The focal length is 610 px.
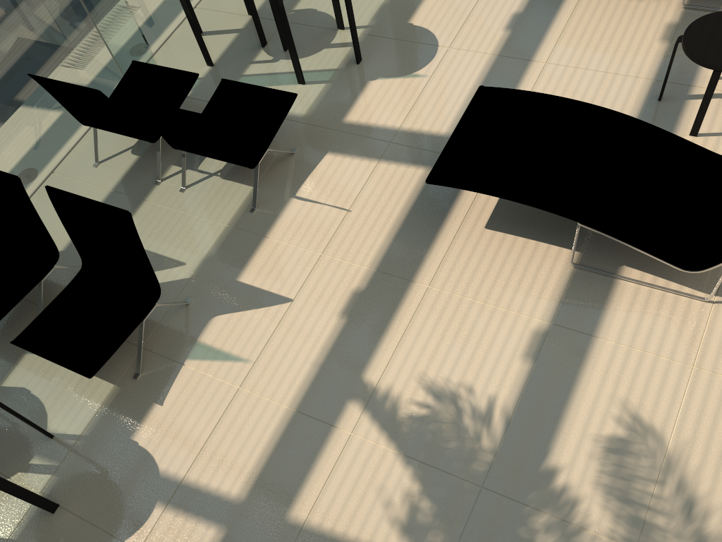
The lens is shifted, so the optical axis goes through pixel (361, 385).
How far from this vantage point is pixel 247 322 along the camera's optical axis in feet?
13.7

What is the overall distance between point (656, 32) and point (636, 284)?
2404 mm

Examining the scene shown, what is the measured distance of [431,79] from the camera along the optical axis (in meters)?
4.96

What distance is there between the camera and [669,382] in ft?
11.4

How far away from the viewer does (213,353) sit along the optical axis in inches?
161

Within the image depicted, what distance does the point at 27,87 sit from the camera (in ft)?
15.7

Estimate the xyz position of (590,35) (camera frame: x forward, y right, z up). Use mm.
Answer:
(4883, 1823, 2777)

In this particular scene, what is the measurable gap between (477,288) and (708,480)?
1.72m

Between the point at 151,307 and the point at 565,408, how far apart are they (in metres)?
2.66

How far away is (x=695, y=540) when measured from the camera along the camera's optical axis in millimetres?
3082

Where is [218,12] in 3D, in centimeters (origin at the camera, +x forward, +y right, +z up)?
(590, -136, 358)

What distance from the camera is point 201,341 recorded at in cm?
416

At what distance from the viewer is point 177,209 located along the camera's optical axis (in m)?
4.78

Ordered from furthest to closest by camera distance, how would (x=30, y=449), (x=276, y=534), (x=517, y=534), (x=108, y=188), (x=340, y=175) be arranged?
(x=108, y=188) → (x=340, y=175) → (x=30, y=449) → (x=276, y=534) → (x=517, y=534)

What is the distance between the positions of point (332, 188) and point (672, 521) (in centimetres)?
318

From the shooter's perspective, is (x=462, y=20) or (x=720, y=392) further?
(x=462, y=20)

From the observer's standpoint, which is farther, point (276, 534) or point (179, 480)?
point (179, 480)

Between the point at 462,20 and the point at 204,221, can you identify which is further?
the point at 462,20

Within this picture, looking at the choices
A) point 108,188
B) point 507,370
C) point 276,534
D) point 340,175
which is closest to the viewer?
point 276,534

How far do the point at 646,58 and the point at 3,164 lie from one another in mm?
5032

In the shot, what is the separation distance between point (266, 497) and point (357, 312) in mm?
1335

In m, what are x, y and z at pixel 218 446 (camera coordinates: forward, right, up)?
(3.77, -0.87, -0.37)

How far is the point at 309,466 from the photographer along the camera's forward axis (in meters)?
3.61
